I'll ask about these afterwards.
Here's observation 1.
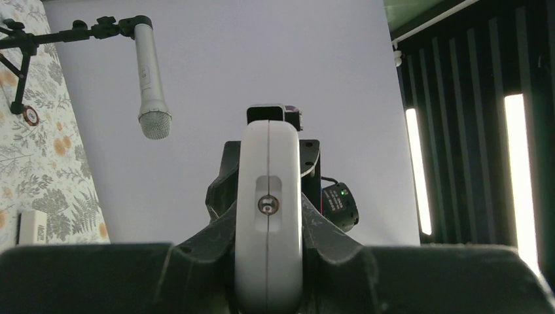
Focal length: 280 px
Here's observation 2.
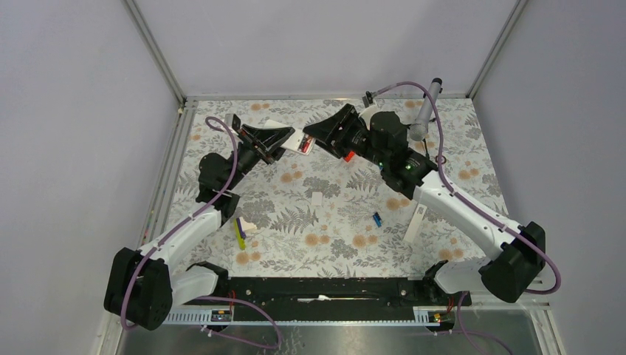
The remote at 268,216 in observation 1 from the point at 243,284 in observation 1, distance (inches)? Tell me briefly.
It's about 0.7 inches.

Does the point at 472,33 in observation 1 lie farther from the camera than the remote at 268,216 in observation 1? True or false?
True

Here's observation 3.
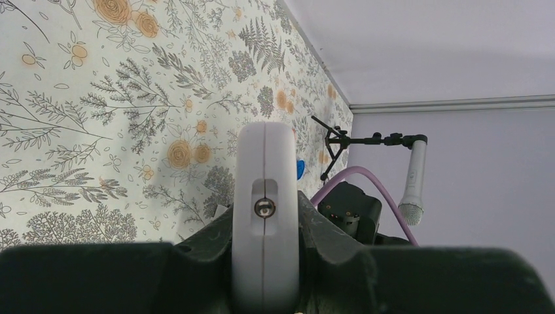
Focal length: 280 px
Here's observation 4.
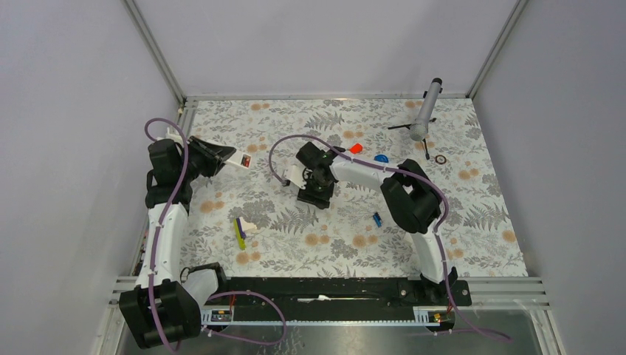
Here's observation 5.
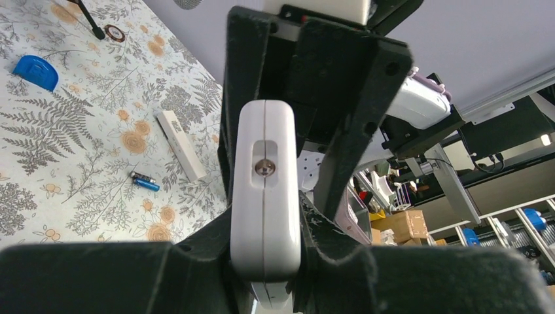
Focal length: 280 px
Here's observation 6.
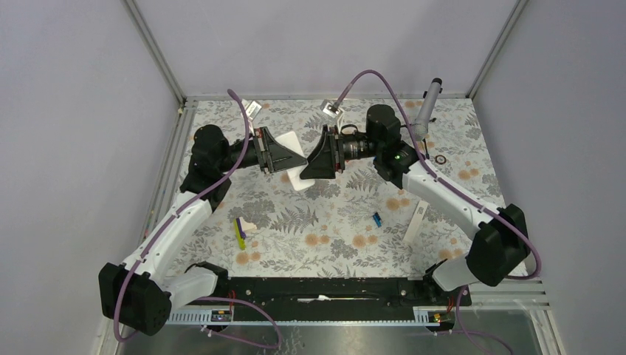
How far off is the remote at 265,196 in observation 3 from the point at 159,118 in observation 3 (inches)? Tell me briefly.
My estimate is 12.2 inches.

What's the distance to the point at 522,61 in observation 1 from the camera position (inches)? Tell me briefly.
Looks like 62.9 inches.

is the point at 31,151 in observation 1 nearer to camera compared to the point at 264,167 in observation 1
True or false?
False

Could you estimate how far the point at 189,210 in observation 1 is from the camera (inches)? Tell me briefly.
32.1 inches, roughly.

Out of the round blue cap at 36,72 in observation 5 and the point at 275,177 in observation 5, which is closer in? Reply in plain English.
The point at 275,177 in observation 5, by the look of it.

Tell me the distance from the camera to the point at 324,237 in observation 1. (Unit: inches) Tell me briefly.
Roughly 3.3 inches from the viewpoint.

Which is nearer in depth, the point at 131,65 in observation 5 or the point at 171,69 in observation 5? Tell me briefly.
the point at 131,65 in observation 5

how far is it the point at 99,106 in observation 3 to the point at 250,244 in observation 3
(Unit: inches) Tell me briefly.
Looks like 11.3 inches.

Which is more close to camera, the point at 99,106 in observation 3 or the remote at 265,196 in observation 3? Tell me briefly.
Should be the remote at 265,196 in observation 3.

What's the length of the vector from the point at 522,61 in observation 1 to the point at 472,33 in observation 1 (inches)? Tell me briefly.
The distance is about 15.4 inches.

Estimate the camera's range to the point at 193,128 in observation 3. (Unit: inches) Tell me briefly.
That's 15.5 inches.

